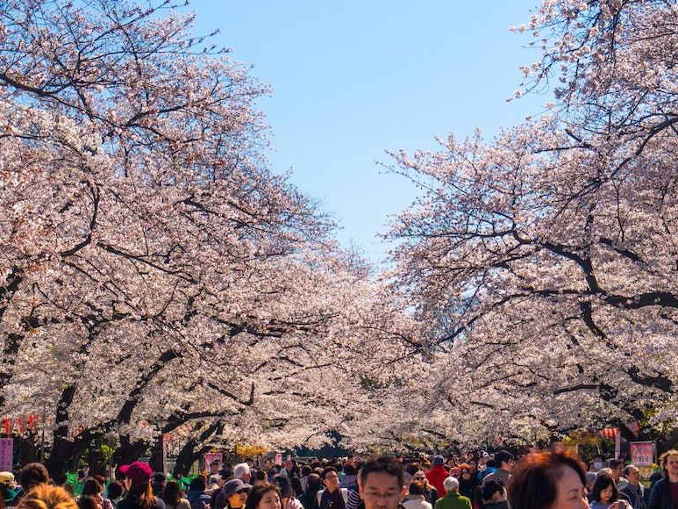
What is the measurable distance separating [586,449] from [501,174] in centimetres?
3620

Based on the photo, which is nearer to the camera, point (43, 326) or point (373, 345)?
point (43, 326)

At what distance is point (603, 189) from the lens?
16695 millimetres

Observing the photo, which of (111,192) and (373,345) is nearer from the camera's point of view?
(111,192)

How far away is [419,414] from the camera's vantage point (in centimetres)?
4425

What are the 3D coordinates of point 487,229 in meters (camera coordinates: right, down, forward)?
(3.09, -0.52, 19.42)

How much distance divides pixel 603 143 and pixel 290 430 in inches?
1162

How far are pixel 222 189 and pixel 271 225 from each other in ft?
6.23

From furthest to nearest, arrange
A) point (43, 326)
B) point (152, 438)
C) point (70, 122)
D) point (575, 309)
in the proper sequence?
point (152, 438) > point (575, 309) > point (43, 326) > point (70, 122)

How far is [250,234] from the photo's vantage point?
18591 millimetres

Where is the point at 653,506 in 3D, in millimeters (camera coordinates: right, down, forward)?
(2863, 2293, 8435)

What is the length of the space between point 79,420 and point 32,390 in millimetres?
4584

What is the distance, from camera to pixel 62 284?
49.9 ft

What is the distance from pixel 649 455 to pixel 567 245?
5.76 m

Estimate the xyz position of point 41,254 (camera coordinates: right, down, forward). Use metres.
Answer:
(-3.57, 0.01, 11.35)

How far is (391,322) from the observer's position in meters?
23.9

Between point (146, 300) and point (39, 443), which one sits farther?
point (39, 443)

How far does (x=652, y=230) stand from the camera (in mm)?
20059

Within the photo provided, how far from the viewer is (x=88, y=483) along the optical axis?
9.41m

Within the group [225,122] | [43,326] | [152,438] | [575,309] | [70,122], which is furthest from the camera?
[152,438]

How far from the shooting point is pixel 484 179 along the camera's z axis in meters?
19.6

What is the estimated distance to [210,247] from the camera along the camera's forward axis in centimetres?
1565

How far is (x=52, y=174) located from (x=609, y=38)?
719 centimetres
